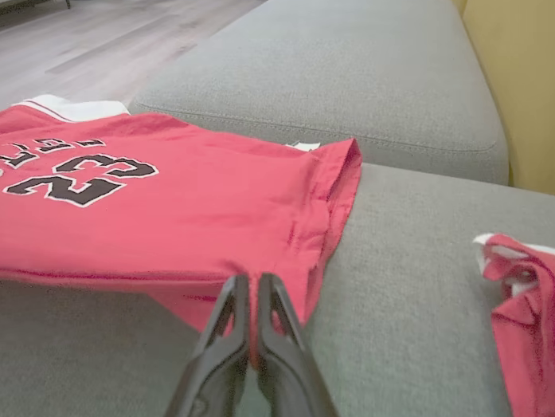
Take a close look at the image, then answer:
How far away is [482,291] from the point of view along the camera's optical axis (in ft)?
0.790

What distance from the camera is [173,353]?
0.189 metres

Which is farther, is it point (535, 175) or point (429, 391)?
point (535, 175)

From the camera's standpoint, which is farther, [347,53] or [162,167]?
[347,53]

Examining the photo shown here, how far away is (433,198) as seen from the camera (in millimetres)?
335

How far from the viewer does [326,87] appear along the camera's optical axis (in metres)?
0.579

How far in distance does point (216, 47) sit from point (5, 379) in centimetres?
65.6

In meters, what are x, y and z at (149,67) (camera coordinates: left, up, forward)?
(0.562, 0.612, 1.756)

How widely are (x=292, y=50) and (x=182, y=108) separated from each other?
229 mm

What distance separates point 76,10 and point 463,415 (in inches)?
126.93

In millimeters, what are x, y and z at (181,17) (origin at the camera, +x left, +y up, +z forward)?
(593, 1165, 2519)

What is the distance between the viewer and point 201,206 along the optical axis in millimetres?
217

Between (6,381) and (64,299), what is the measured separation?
51mm

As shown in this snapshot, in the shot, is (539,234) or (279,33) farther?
(279,33)

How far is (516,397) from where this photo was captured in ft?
0.532

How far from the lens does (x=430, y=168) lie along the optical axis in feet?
1.658

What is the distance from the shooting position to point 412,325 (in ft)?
0.705
